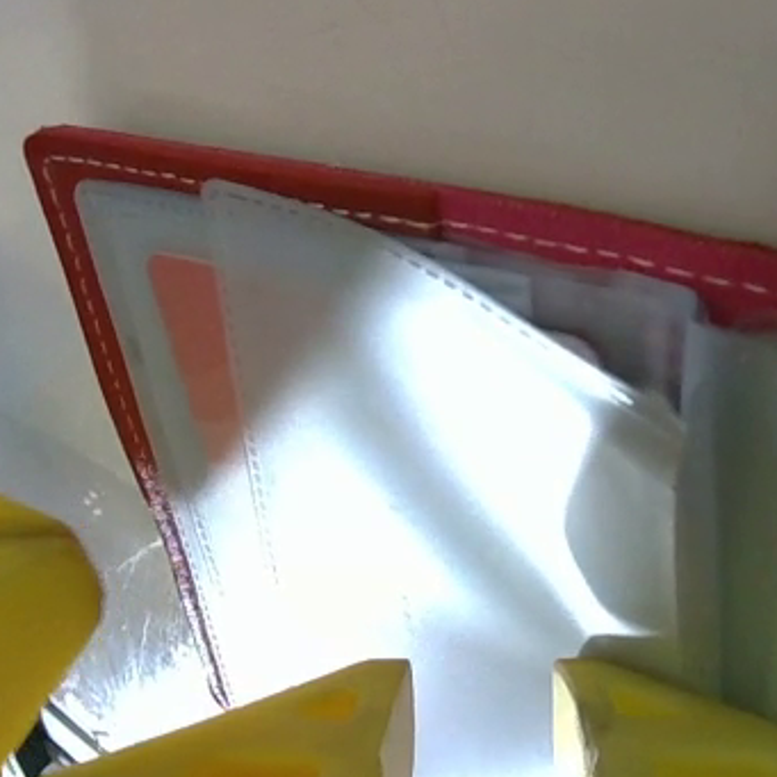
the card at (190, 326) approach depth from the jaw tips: 1 inch
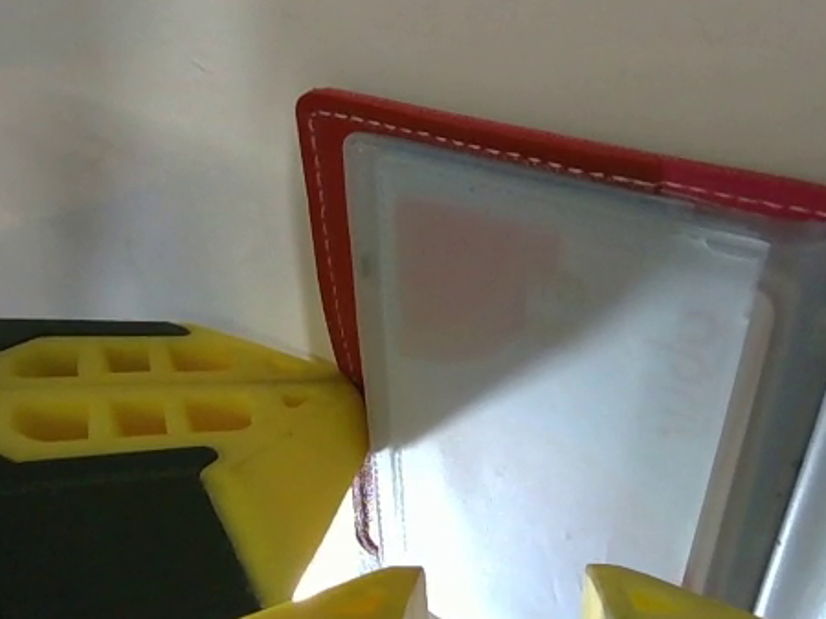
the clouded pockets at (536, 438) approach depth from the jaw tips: 1 inch
